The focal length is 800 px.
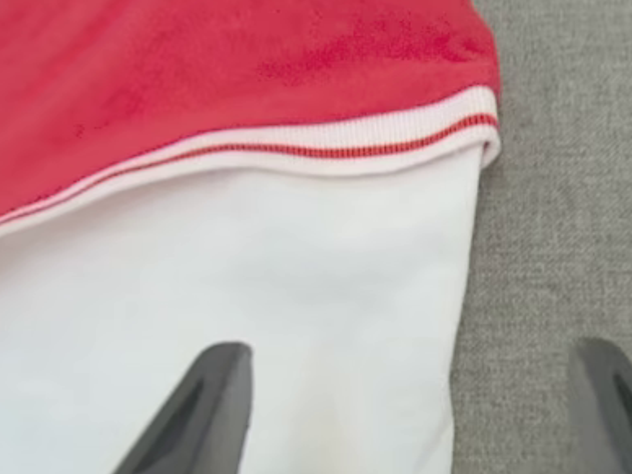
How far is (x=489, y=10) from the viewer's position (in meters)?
0.187

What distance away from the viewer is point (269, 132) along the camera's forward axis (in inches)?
6.52

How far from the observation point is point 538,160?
163mm

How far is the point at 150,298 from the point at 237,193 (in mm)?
26

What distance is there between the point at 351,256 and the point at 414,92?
0.123ft

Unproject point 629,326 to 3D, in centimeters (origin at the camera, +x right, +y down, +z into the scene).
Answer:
(5.8, 1.7, 14.2)

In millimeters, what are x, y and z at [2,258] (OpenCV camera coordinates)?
(-62, 4, 170)

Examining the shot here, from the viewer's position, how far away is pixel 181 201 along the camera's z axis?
0.164 metres

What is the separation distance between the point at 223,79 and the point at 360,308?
63 mm

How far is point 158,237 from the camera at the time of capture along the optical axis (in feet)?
0.537

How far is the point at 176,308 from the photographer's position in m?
0.159

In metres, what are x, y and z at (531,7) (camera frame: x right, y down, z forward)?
(0.050, -0.054, 0.185)

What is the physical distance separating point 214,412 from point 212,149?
0.082 m

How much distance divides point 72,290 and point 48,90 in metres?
0.054

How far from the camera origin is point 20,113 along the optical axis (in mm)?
193

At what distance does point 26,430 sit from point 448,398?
0.080 meters

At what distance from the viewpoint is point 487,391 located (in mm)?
143

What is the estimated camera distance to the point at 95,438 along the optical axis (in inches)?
6.09
